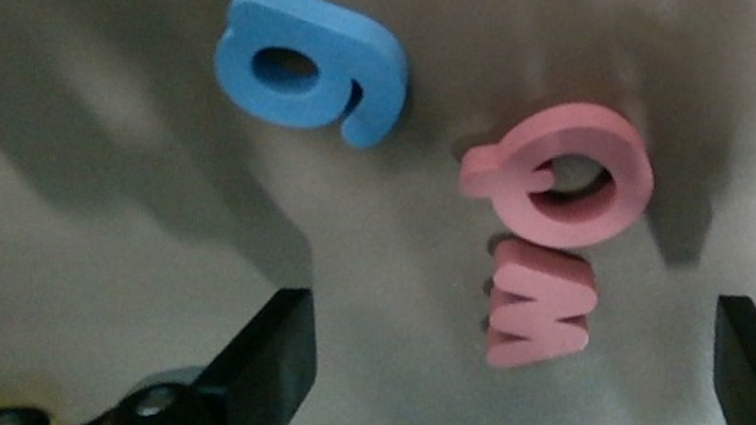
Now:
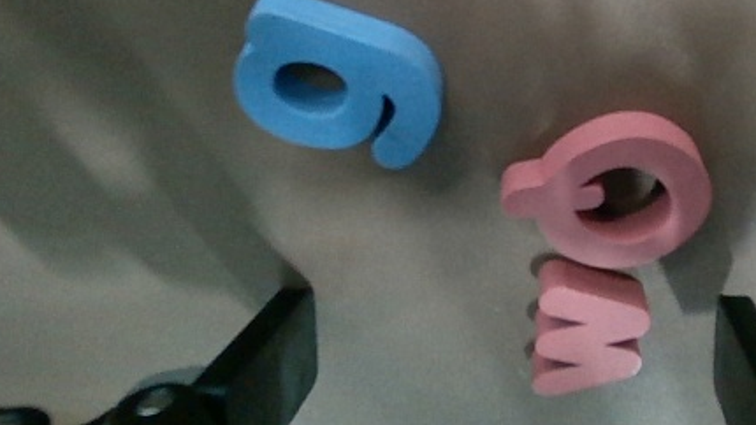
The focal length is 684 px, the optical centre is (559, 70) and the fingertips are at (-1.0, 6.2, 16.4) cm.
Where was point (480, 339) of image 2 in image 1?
[439, 312]
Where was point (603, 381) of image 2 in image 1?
[553, 356]
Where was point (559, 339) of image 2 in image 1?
[512, 313]
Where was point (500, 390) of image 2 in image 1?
[457, 362]
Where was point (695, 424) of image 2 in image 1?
[640, 401]
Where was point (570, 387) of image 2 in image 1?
[522, 360]
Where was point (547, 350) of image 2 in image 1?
[501, 324]
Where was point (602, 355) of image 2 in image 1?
[551, 330]
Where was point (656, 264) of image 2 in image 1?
[602, 245]
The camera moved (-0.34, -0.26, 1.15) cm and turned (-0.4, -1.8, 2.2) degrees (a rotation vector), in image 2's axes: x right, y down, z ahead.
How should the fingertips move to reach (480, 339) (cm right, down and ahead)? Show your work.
Match in image 1: (439, 312)
Lens distortion: small
Without the rotation = (439, 312) rotated by (0.4, 1.8, -2.2) degrees = (470, 309)
Shift in y = 309 - 339 = -30 px
Pixels from centre = 309 - 70 = 239 px
Depth = (focal length * move down - pixels from centre * move ahead) / shift = (684 * (-0.26) - 239 * 1.15) / (-30) = (-177.84 - 274.85) / (-30) = -452.69 / (-30) = 15.1 cm
Right of the camera = (x - centre x) * depth / focal length = (480 - 559) * 15.1 / 684 = -1.7 cm
Down from the camera = (y - centre y) * depth / focal length = (339 - 70) * 15.1 / 684 = 5.9 cm
From the fingertips = (right, down, depth) - fingertips = (-1.7, 5.9, 15.1) - (-1.0, 6.2, 16.4) = (-0.7, -0.3, -1.3) cm
Would closing now pinch that exact spot? yes
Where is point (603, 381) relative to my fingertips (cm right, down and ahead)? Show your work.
Match in image 1: (553, 356)
Lens distortion: small
Without the rotation = (553, 356) rotated by (0.4, 1.8, -2.2) degrees = (585, 350)
Shift in y = 350 - 381 = -31 px
Pixels from centre = 350 - 70 = 280 px
Depth = (focal length * move down - pixels from centre * move ahead) / shift = (684 * (-0.26) - 280 * 1.15) / (-31) = (-177.84 - 322) / (-31) = -499.84 / (-31) = 16.1 cm
Right of the camera = (x - centre x) * depth / focal length = (603 - 559) * 16.1 / 684 = 1.0 cm
Down from the camera = (y - centre y) * depth / focal length = (381 - 70) * 16.1 / 684 = 7.3 cm
From the fingertips = (right, down, depth) - fingertips = (1.0, 7.3, 16.1) - (-1.0, 6.2, 16.4) = (2.0, 1.1, -0.3) cm
Would closing now pinch that exact spot? maybe
